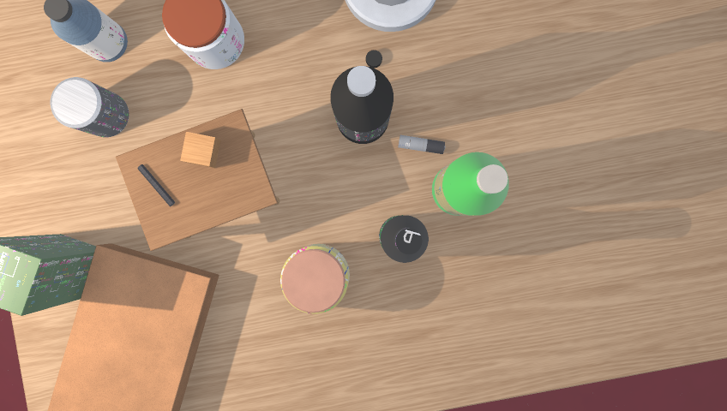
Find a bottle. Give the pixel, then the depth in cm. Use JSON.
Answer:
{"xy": [87, 28], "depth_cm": 95.9}

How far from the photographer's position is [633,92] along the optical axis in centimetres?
108.9

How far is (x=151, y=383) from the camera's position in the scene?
1.023 m

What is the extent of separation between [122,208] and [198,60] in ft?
0.802

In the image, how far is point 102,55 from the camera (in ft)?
3.447

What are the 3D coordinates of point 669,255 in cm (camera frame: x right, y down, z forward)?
(44.1, 7.2, 108.5)

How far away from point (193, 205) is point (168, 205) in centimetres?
3.1

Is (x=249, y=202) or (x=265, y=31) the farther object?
(x=265, y=31)

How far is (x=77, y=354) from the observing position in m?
1.024

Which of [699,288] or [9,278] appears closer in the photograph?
[9,278]

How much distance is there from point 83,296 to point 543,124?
27.01 inches

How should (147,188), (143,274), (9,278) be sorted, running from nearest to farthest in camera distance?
(9,278) → (147,188) → (143,274)

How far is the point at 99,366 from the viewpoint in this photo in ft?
3.358

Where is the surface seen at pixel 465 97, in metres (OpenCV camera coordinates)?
(0.148, -0.157, 1.090)

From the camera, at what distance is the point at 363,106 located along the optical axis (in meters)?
0.857

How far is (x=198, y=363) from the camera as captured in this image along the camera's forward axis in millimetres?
1085

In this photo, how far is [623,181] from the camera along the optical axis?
108.7 centimetres

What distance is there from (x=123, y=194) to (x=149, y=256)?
10.1cm
